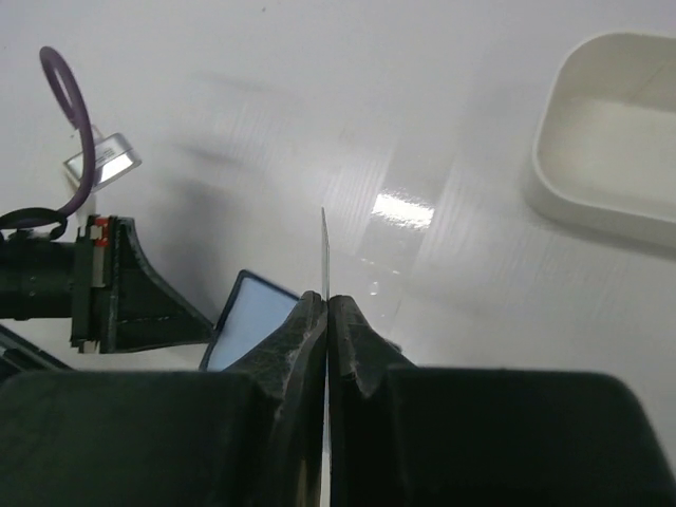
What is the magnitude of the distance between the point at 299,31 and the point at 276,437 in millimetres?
395

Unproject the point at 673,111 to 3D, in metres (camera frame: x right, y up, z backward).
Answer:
(0.233, 0.096, -0.284)

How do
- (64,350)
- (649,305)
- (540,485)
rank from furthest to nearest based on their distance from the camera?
(64,350), (649,305), (540,485)

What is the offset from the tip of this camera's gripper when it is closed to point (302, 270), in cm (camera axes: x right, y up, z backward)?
(-2.6, 0.1, -20.9)

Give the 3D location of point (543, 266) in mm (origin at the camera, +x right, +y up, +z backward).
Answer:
(153, -12, -302)

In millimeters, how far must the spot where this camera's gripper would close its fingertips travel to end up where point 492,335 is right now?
206

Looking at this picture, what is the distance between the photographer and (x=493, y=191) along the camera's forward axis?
316mm

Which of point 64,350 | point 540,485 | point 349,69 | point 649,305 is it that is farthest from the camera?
point 64,350

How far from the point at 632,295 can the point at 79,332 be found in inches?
14.98

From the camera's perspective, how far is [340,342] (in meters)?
0.094

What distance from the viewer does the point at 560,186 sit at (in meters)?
0.303

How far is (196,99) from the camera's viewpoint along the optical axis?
403 millimetres

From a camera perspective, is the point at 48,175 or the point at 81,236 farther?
the point at 48,175

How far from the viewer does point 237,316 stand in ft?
1.196

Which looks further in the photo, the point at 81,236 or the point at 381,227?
the point at 381,227

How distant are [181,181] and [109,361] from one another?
0.196m

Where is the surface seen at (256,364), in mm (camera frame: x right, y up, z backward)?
(-15, -22, -80)

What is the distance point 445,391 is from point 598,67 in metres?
0.334

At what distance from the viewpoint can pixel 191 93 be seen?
1.330 feet

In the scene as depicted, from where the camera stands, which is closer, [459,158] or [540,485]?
[540,485]

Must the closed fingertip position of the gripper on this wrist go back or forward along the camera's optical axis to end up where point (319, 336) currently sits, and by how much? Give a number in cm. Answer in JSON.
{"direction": "back", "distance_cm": 4.9}

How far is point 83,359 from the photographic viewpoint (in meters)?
0.424

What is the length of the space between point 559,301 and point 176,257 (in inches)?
13.03

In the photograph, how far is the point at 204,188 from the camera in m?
0.393

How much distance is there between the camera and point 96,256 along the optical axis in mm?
283

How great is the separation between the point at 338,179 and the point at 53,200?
32.8cm

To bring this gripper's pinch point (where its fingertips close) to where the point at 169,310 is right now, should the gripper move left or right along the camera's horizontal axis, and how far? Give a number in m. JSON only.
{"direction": "left", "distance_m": 0.126}
